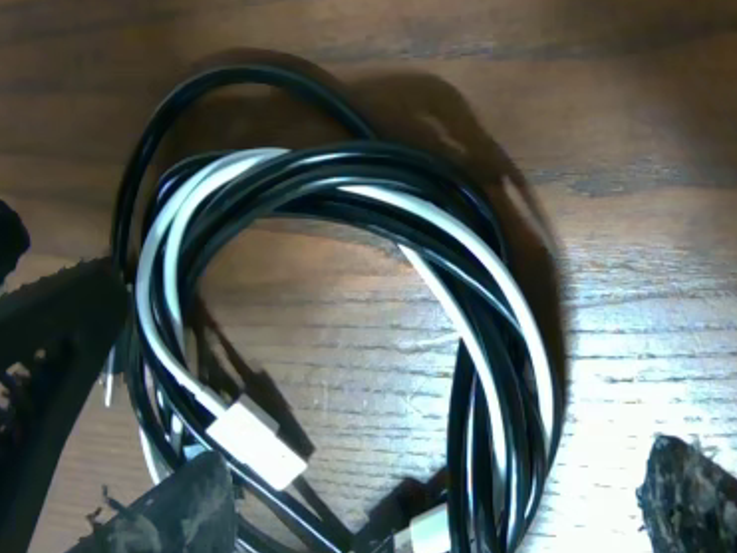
**Question:** What's the camera's distance to the spot at (221, 368)?
**Answer:** 7.1 inches

**Question:** depth from camera for the spot at (2, 26)
**Answer:** 7.1 inches

**Question:** Using depth, how far is the spot at (221, 368) from the spot at (583, 438)?
**Answer:** 3.9 inches

**Question:** Measure the straight-line distance from the spot at (668, 436) to the spot at (217, 353).
**Answer:** 4.6 inches

**Question:** What's the depth to the spot at (668, 436)?
**Answer:** 5.1 inches

